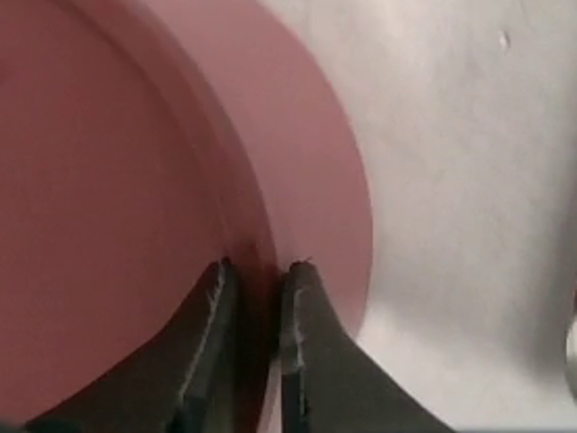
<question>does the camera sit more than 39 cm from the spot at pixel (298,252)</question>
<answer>no</answer>
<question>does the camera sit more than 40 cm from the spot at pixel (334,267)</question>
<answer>no</answer>
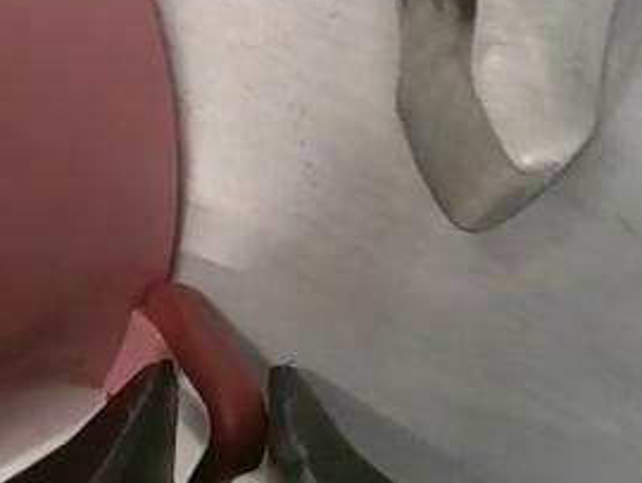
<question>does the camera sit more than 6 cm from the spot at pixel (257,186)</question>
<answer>yes</answer>
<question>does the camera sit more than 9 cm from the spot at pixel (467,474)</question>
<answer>yes</answer>
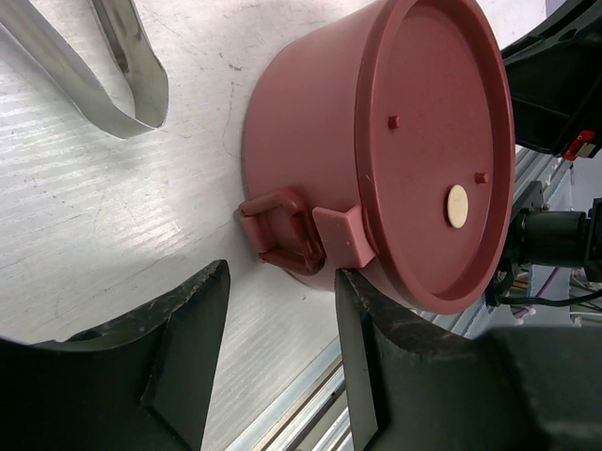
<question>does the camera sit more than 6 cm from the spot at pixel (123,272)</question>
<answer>yes</answer>
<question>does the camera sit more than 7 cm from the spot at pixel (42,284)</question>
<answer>yes</answer>
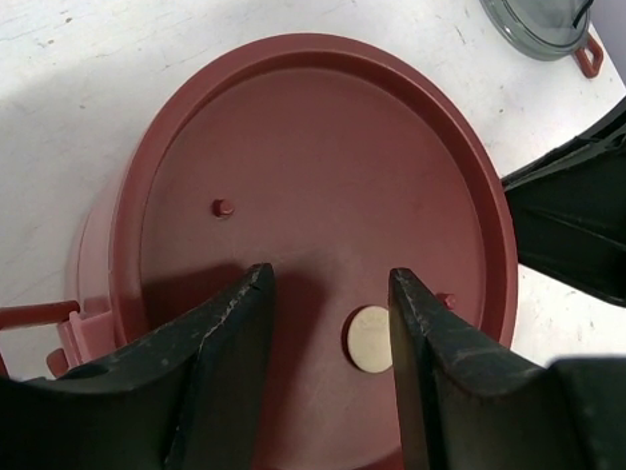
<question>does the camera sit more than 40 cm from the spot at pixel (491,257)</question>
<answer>no</answer>
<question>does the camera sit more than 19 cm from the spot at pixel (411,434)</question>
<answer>no</answer>
